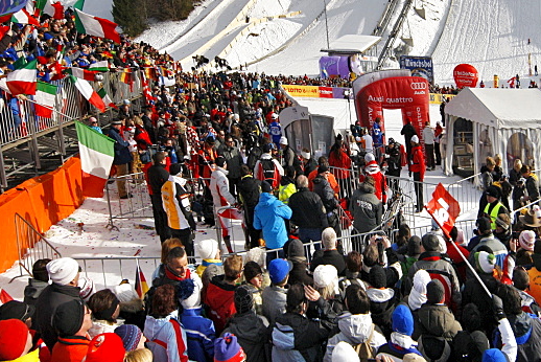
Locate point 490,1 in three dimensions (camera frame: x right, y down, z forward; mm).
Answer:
(18037, -14766, 41409)

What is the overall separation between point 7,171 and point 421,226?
8.23m

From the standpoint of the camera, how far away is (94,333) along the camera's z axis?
3487 millimetres

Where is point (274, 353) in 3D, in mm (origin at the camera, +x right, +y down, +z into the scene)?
(40, 1131, 3614)

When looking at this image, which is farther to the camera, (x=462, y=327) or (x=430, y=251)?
(x=430, y=251)

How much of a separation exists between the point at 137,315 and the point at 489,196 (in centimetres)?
597

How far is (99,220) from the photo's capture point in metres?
11.4

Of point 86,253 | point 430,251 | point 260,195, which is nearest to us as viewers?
point 430,251

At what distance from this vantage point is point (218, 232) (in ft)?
31.2

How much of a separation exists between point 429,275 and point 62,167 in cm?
886

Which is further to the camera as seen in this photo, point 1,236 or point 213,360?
point 1,236

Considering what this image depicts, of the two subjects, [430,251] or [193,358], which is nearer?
[193,358]

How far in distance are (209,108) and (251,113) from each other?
5.54ft

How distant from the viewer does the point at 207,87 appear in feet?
83.5

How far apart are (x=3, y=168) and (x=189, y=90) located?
13.9m

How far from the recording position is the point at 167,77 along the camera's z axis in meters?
23.4

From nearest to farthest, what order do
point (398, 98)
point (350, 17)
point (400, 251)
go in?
point (400, 251) < point (398, 98) < point (350, 17)

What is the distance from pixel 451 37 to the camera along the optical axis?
1543 inches

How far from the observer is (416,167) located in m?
13.1

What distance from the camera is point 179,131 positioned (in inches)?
557

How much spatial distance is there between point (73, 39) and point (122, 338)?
782 inches

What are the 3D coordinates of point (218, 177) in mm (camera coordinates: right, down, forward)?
(-805, -69, 9068)

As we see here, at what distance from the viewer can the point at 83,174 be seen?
1210 centimetres
